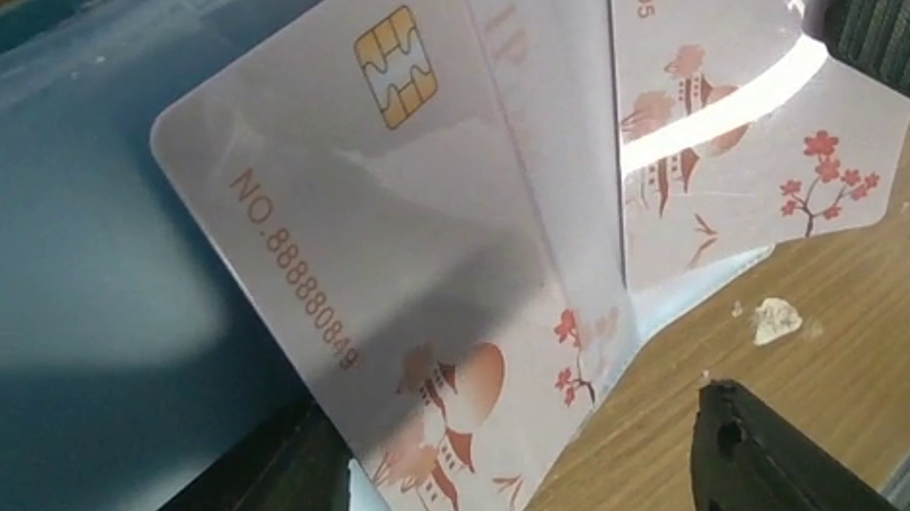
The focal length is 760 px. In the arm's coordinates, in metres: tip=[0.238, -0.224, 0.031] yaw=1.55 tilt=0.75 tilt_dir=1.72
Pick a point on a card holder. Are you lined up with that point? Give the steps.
Card holder: at (88, 359)
Going straight down, the gripper lands at: (469, 395)
Gap right in the image ≈ -0.041 m
Gap up in the image ≈ 0.022 m
Image right, in the arm's axes = (cos(yaw), sin(yaw)) = (cos(1.55), sin(1.55)) = (0.021, 1.000)
Image up, in the arm's axes = (-sin(yaw), cos(yaw)) = (-1.000, 0.021)
Move = gap right × image right + gap up × image up = -0.041 × (0.021, 1.000) + 0.022 × (-1.000, 0.021) = (-0.023, -0.041) m
Target = tip + move = (0.238, -0.224) + (-0.023, -0.041) = (0.215, -0.265) m
Length of the move = √((-0.023)² + (-0.041)²) = 0.047 m
Lined up (within 0.02 m)? 0.047 ≥ 0.02, so no
